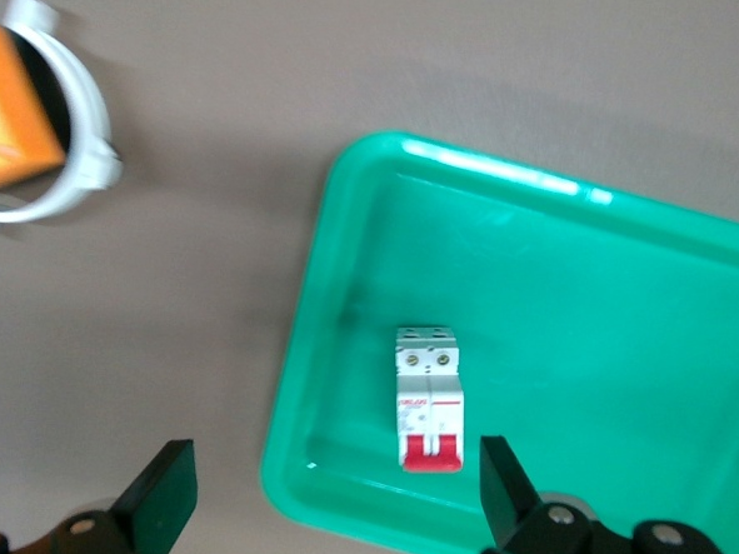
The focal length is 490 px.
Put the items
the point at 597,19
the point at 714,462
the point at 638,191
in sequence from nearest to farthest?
the point at 597,19 → the point at 638,191 → the point at 714,462

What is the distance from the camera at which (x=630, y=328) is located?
306 millimetres

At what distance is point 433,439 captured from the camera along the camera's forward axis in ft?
0.859

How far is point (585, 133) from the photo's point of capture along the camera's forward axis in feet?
0.922

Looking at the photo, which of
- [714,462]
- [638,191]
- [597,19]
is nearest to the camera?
[597,19]

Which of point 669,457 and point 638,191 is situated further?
point 669,457

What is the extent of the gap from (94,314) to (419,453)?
0.236 meters

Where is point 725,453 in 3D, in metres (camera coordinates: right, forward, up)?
(0.238, 0.321, -0.118)

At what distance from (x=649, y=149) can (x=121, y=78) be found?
0.319m

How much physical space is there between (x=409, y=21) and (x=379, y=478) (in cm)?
29.8

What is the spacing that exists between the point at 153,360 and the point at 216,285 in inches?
2.91

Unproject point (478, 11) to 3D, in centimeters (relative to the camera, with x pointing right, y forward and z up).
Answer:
(6.1, 26.9, 15.0)

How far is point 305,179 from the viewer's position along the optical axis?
0.298 metres

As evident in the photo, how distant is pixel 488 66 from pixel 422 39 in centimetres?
4.1

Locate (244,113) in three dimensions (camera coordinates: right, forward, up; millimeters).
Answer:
(-76, 291, 99)

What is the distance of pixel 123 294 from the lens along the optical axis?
32.5 cm

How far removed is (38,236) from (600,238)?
1.190 ft

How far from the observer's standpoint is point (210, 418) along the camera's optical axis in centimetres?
34.3

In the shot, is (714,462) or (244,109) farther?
(714,462)

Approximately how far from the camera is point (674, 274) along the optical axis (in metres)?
0.296

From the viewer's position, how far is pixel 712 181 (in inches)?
11.12

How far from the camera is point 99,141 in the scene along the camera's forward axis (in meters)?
0.291

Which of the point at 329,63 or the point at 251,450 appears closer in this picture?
the point at 329,63
